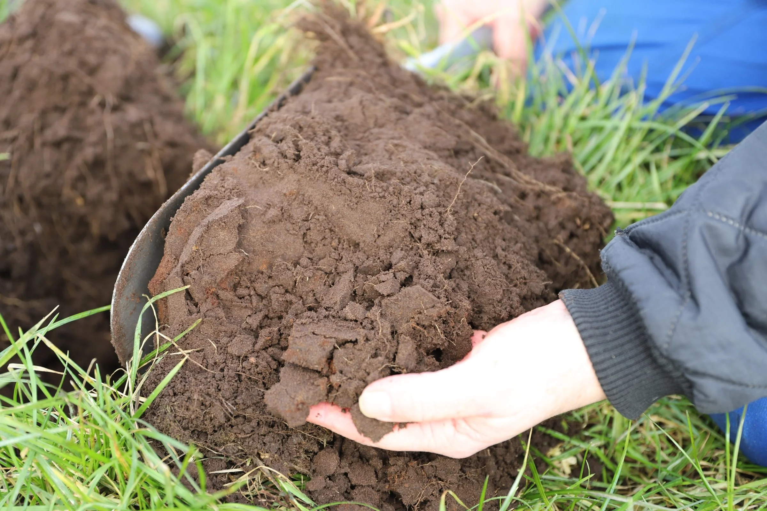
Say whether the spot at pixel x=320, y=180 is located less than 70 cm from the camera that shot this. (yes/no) Yes
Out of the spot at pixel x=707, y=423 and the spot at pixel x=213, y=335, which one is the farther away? spot at pixel x=707, y=423
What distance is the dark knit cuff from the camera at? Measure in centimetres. 41.1
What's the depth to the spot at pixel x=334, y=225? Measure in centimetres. 46.0
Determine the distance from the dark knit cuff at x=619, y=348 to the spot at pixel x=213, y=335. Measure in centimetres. 25.2
